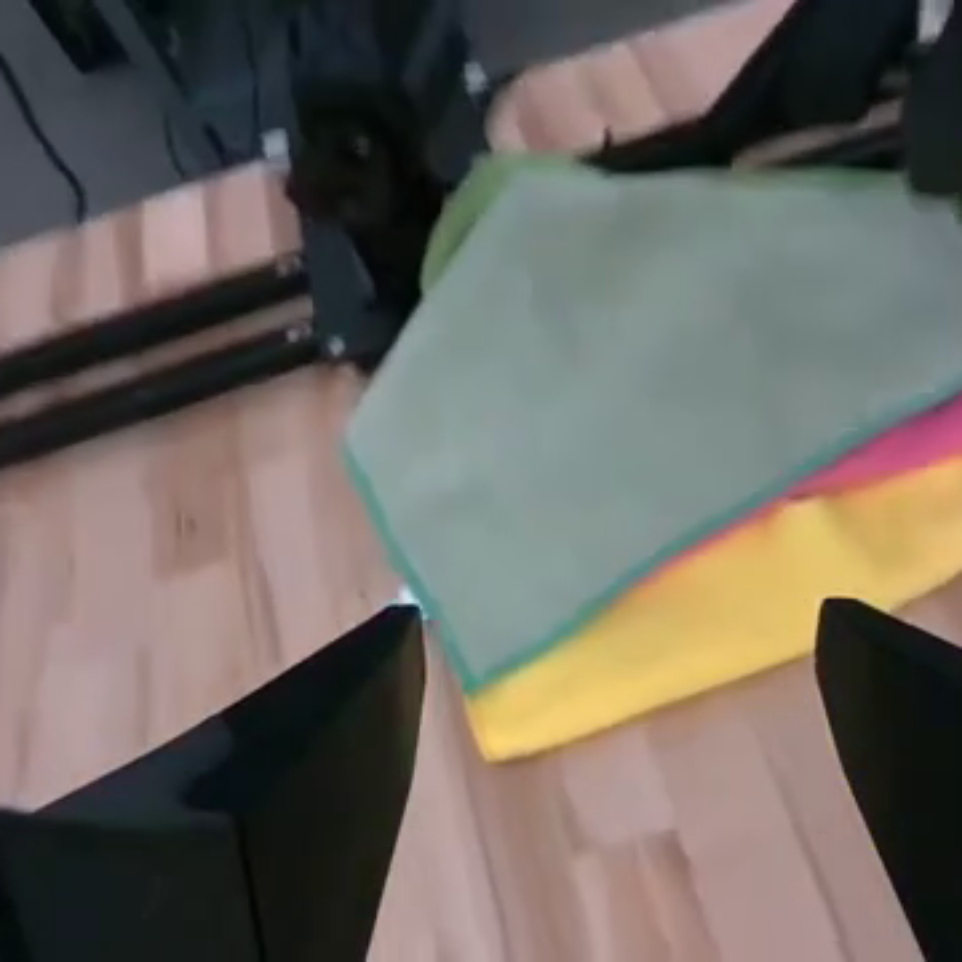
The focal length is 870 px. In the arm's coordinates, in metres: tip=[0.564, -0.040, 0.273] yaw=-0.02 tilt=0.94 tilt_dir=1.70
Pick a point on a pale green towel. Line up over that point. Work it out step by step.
Pale green towel: pixel (714, 348)
Where the gripper would land: (698, 911)
Gap right in the picture ≈ 0.032 m
Gap up in the picture ≈ 0.229 m
Picture right, in the arm's axes = (cos(yaw), sin(yaw)) = (cos(-0.02), sin(-0.02)) = (1.000, -0.020)
Picture up, in the arm's axes = (-sin(yaw), cos(yaw)) = (0.020, 1.000)
Move = gap right · picture right + gap up · picture up = 0.032 · (1.000, -0.020) + 0.229 · (0.020, 1.000) = (0.037, 0.228) m
Target = tip + move = (0.564, -0.040) + (0.037, 0.228) = (0.601, 0.188) m
Distance to move = √(0.037² + 0.228²) = 0.231 m
Lined up already (within 0.02 m)? 0.231 ≥ 0.02, so no
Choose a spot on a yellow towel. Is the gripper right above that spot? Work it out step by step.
Yellow towel: pixel (824, 573)
Where the gripper would land: (698, 911)
Gap right in the picture ≈ 0.065 m
Gap up in the picture ≈ 0.123 m
Picture right, in the arm's axes = (cos(yaw), sin(yaw)) = (cos(-0.02), sin(-0.02)) = (1.000, -0.020)
Picture up, in the arm's axes = (-sin(yaw), cos(yaw)) = (0.020, 1.000)
Move = gap right · picture right + gap up · picture up = 0.065 · (1.000, -0.020) + 0.123 · (0.020, 1.000) = (0.067, 0.122) m
Target = tip + move = (0.564, -0.040) + (0.067, 0.122) = (0.631, 0.082) m
Distance to move = √(0.067² + 0.122²) = 0.139 m
Lined up (within 0.02 m)? 0.139 ≥ 0.02, so no
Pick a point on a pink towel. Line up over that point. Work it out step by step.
Pink towel: pixel (955, 431)
Where the gripper would land: (698, 911)
Gap right in the picture ≈ 0.132 m
Gap up in the picture ≈ 0.186 m
Picture right, in the arm's axes = (cos(yaw), sin(yaw)) = (cos(-0.02), sin(-0.02)) = (1.000, -0.020)
Picture up, in the arm's axes = (-sin(yaw), cos(yaw)) = (0.020, 1.000)
Move = gap right · picture right + gap up · picture up = 0.132 · (1.000, -0.020) + 0.186 · (0.020, 1.000) = (0.136, 0.183) m
Target = tip + move = (0.564, -0.040) + (0.136, 0.183) = (0.700, 0.143) m
Distance to move = √(0.136² + 0.183²) = 0.228 m
Lined up already (within 0.02 m)? 0.228 ≥ 0.02, so no
